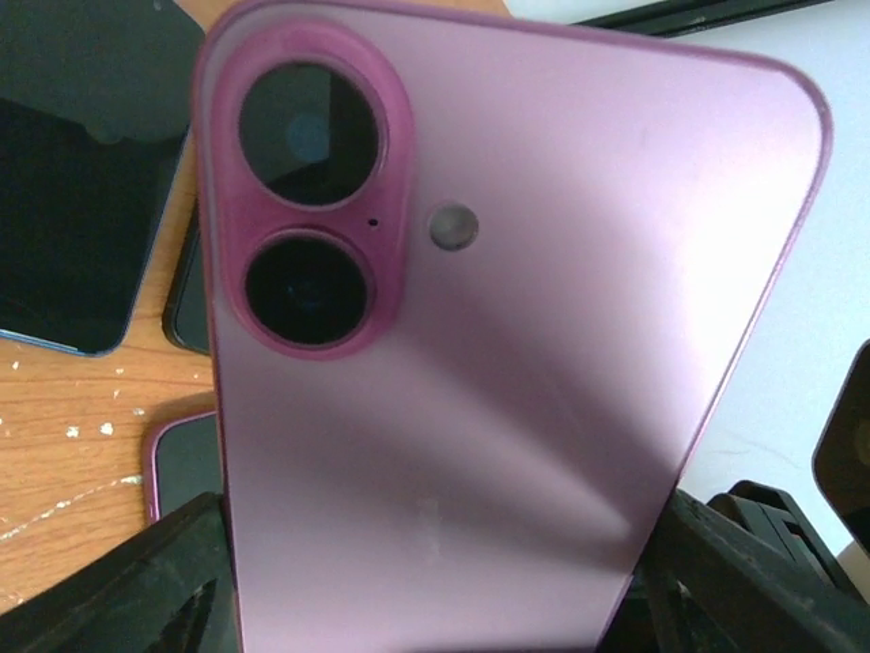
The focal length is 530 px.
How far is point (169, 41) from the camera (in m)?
0.22
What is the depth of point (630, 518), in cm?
8.9
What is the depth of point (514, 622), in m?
0.10
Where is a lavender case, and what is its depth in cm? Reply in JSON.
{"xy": [451, 470], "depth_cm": 8.5}
